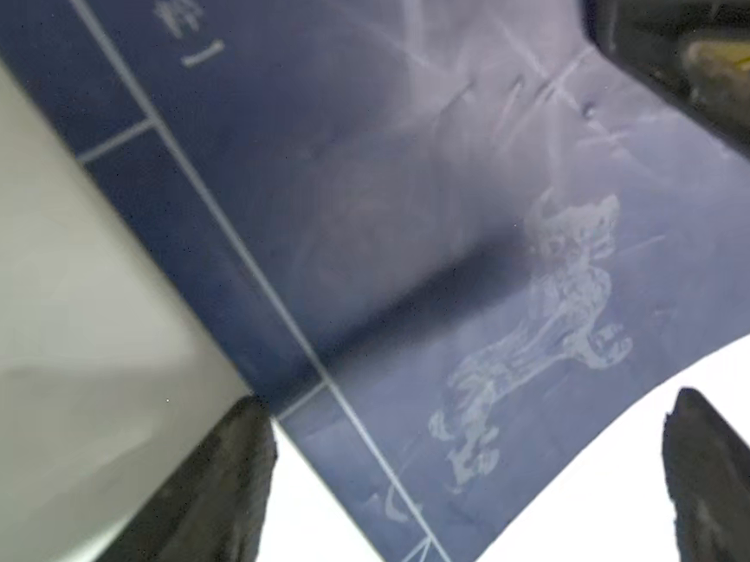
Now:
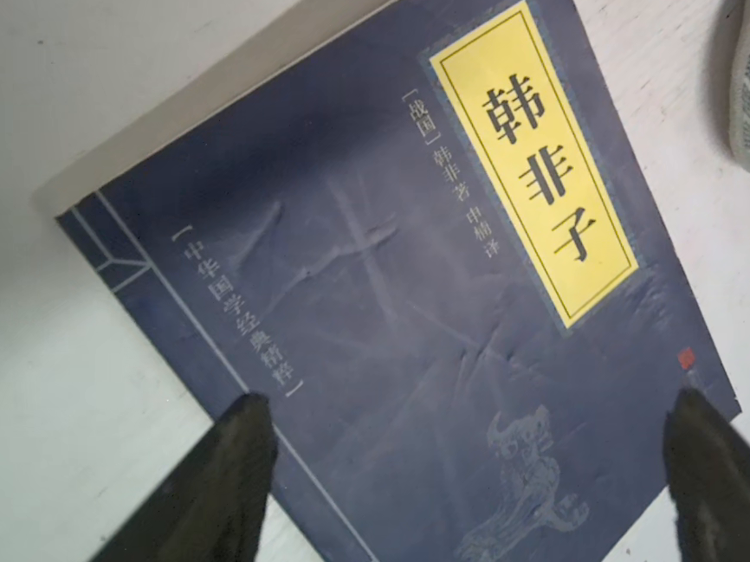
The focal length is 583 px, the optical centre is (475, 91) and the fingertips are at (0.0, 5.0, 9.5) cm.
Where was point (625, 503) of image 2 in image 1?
[678, 349]
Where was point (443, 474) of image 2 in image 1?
[448, 259]
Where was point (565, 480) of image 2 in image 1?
[613, 304]
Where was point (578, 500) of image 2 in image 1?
[623, 332]
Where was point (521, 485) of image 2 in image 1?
[556, 300]
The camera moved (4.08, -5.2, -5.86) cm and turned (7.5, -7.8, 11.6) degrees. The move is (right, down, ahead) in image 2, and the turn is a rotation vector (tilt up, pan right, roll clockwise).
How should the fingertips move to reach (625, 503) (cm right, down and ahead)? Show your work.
In image 1: (678, 349)
Lens distortion: small
Corrected for the turn = (678, 349) rotated by (-7.5, 7.8, -11.6) degrees = (854, 405)
Disparity in x = 854 − 625 = 229 px
Pixels from centre = 854 − 475 = 379 px
Depth = (focal length × move right − pixels from centre × move ahead) / disparity = (583 × 4.08 − 379 × (-5.86)) / 229 = (2378.64 − (-2220.94)) / 229 = 4599.58 / 229 = 20.1 cm
Right of the camera ≈ 5.2 cm
Down from the camera ≈ 13.3 cm
Offset = (right, down, depth) − fingertips = (5.2, 13.3, 20.1) − (0.0, 5.0, 9.5) = (5.2, 8.3, 10.6) cm
Would closing now pinch that exact spot? no
